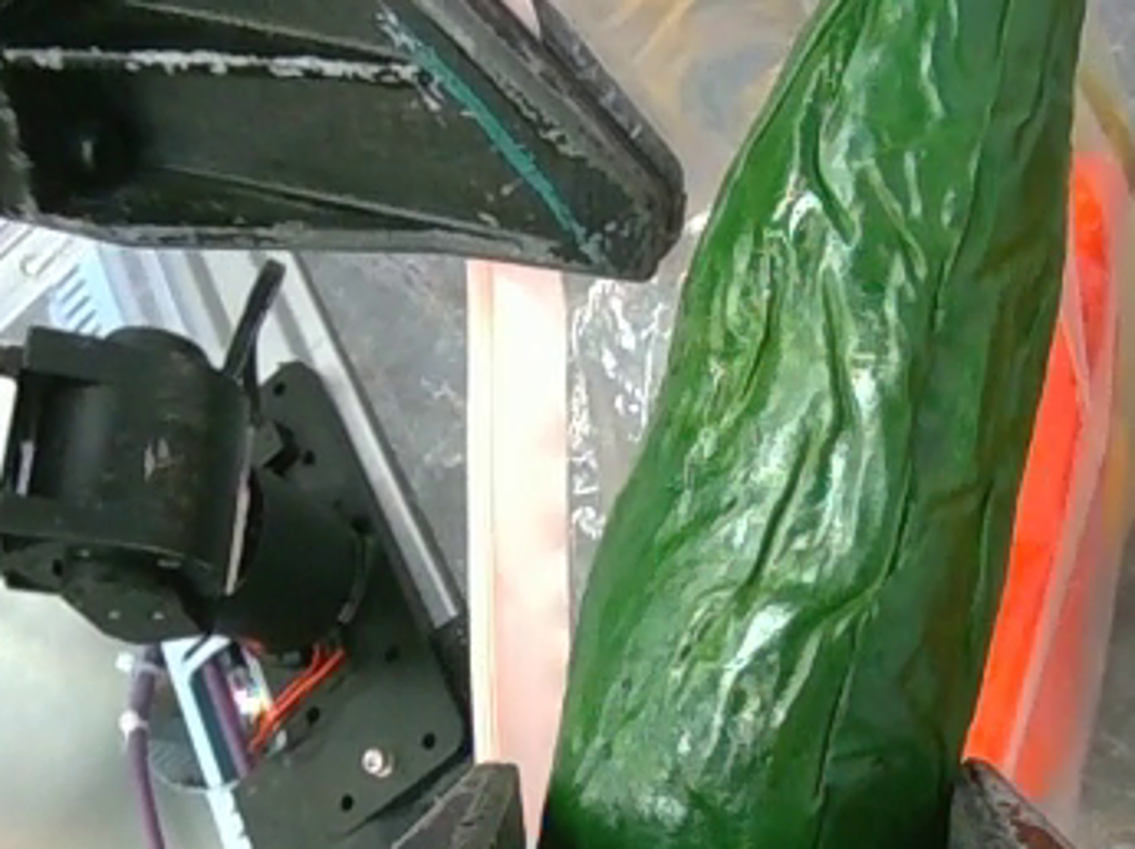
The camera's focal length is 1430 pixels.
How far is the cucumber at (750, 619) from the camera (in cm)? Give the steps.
Real size ≈ 3.8 cm
Edge pixels: (591, 588), (982, 665)
Size in pixels = √((982 - 591)² + (665 - 588)²) = 399 px
Distance = focal length · real size / size in pixels = 1430 · 3.8 / 399 = 13.6 cm
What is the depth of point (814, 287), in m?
0.130
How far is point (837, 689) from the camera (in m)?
0.128
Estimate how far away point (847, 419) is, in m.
0.128
